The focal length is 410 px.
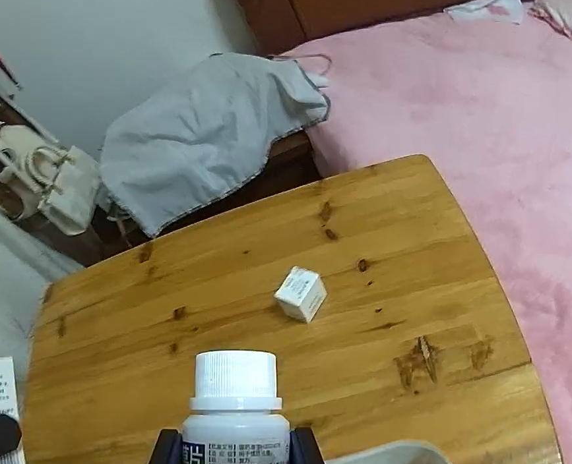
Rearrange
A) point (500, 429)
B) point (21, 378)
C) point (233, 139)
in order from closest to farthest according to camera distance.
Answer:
point (500, 429) → point (21, 378) → point (233, 139)

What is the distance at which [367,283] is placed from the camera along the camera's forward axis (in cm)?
43.9

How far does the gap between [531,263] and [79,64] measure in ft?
3.99

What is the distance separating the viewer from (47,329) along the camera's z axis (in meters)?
0.56

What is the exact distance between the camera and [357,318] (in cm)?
41.4

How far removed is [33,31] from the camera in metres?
0.90

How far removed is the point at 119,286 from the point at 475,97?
31.44 inches

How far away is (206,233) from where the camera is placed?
0.57 m

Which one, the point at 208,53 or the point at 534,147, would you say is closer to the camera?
the point at 534,147

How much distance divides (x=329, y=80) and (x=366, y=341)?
745 millimetres

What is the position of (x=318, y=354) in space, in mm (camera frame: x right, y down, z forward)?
(35, 123, 399)

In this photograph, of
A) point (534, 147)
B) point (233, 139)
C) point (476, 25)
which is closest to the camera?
point (534, 147)

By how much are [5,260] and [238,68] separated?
67.5cm

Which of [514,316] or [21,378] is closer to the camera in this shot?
[514,316]

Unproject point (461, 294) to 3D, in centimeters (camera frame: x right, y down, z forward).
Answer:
(18.4, 5.7, 39.6)

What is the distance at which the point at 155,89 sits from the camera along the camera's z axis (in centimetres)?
119.3

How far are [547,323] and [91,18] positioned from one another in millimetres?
1261

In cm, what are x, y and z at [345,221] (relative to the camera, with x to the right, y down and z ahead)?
(7.4, -1.4, 50.7)

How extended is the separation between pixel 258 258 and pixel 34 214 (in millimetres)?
798

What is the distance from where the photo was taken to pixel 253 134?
914 millimetres

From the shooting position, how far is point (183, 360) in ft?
1.45

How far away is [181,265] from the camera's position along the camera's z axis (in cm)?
54.6

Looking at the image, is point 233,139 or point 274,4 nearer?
point 233,139
